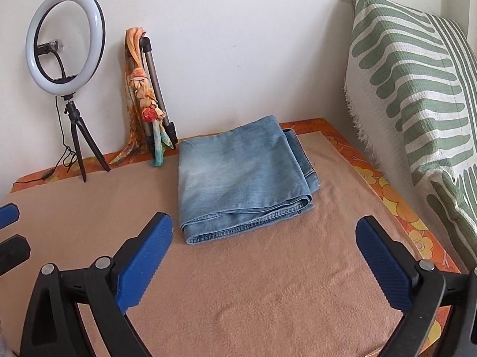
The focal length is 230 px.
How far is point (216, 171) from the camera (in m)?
0.437
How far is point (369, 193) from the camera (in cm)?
42.6
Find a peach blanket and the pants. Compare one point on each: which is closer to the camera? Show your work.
Peach blanket: pixel (261, 306), depth ≈ 25.5 cm
Pants: pixel (241, 174), depth ≈ 42.5 cm
Depths: 25.5 < 42.5
Closer: peach blanket
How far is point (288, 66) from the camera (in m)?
0.588
